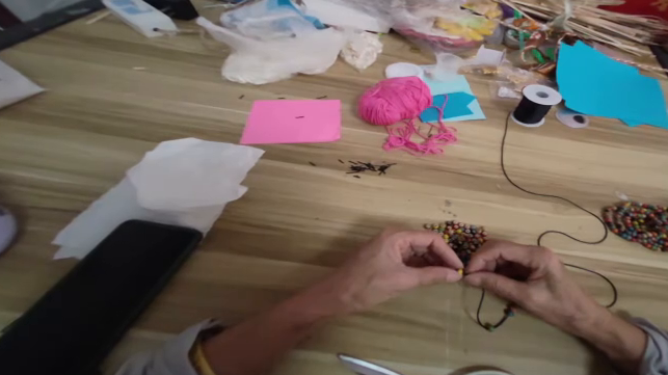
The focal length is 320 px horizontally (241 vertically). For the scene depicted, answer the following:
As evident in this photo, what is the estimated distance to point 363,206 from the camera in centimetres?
39.5

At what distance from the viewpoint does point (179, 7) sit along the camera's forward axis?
637mm

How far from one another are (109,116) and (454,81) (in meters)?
0.485

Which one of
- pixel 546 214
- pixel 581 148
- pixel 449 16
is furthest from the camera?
pixel 449 16

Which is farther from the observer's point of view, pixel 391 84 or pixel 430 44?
pixel 430 44

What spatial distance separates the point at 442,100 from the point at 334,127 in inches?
7.18

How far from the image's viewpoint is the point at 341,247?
0.373 metres

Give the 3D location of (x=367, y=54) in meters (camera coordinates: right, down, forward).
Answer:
(0.048, -0.306, 0.539)

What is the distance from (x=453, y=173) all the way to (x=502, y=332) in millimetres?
222

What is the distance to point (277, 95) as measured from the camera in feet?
1.723

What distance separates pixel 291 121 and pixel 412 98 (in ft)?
0.583

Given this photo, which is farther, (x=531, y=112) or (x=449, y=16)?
(x=449, y=16)

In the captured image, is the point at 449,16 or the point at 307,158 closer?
the point at 307,158

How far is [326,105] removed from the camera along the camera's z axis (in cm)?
50.2

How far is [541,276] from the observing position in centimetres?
26.4

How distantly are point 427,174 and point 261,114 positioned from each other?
0.265 m

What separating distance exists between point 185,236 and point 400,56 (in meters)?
0.489

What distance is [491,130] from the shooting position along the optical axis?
43.6cm

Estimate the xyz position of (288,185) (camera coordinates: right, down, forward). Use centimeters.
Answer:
(-4.9, -0.5, 42.4)

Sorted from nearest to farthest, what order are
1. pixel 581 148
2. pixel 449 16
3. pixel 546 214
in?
pixel 546 214, pixel 581 148, pixel 449 16

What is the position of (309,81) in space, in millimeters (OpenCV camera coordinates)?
(-44, -228, 540)

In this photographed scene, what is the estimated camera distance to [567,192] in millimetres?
362

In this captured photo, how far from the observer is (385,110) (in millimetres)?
422
